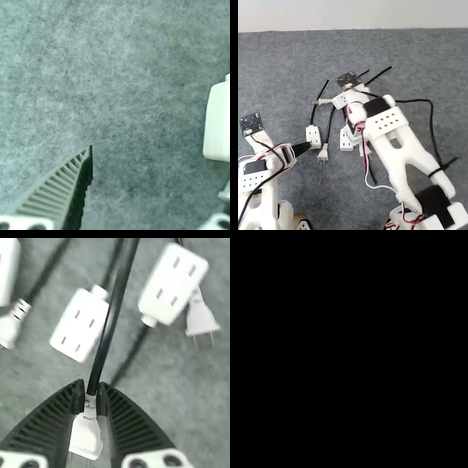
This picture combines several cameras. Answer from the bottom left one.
Estimate depth: the white outlet block located at 79,324. Use a full sentence. As far as I can tell, the white outlet block located at 79,324 is 159 mm from the camera.
How far is the point at 153,364 from me, looking through this camera? Use a full sentence. In this image, the depth of the point at 153,364 is roughly 192 mm.
Tell me whether the point at 78,316 is closer to the camera than the point at 162,327. True or false? True.
I want to know how far the point at 17,391 is from the camera. Use a full sentence. The estimated depth of the point at 17,391 from the camera is 194 mm.
Camera distance of the point at 152,320? Use a full sentence. Along the camera's viewing axis, the point at 152,320 is 171 mm out.
How far does the point at 216,257 lie from the point of view of this shot? Use a full sentence. From the viewpoint of this photo, the point at 216,257 is 171 mm away.
What's the camera depth reading for the point at 187,295? Use a full sentence. As far as I can tell, the point at 187,295 is 155 mm from the camera.
